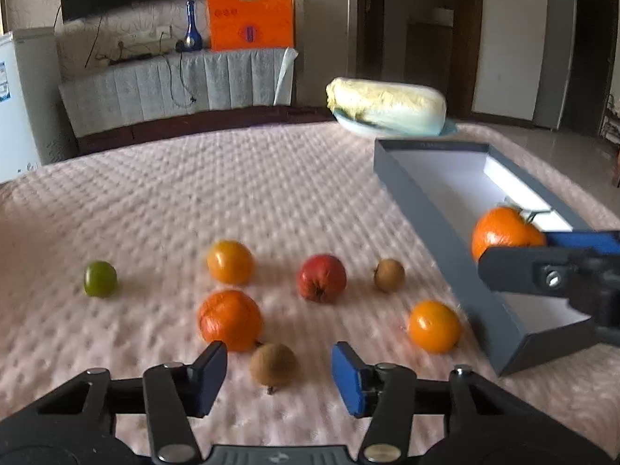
How far should the jaws open to grab the brown kiwi-like fruit seen at x=272, y=365? Reply in plain English.

To grasp the brown kiwi-like fruit seen at x=272, y=365, the gripper must open about 2.7 centimeters.

Need the farther of the pink textured bedspread seen at x=140, y=199 and the red apple seen at x=322, y=278 from the camera. Reply in plain English.

Of the two, the pink textured bedspread seen at x=140, y=199 and the red apple seen at x=322, y=278, the farther is the pink textured bedspread.

I'm about to grab the red apple seen at x=322, y=278. How wide is it? Reply in plain English.

The real width of the red apple seen at x=322, y=278 is roughly 3.4 centimeters.

Which one is more in the foreground, the green fruit seen at x=99, y=278 or the brown kiwi-like fruit seen at x=272, y=365? Reply in plain English.

Comparing how far the green fruit seen at x=99, y=278 and the brown kiwi-like fruit seen at x=272, y=365 are from the camera, the nearer is the brown kiwi-like fruit.

How far does the small brown fruit seen at x=389, y=275 lie from the point of view of this shot? Reply in plain English.

The distance from the camera to the small brown fruit seen at x=389, y=275 is 24.2 centimeters.

For this image, determine the depth of the napa cabbage seen at x=389, y=105. Reply in plain English.

The napa cabbage seen at x=389, y=105 lies at roughly 47.7 centimeters from the camera.

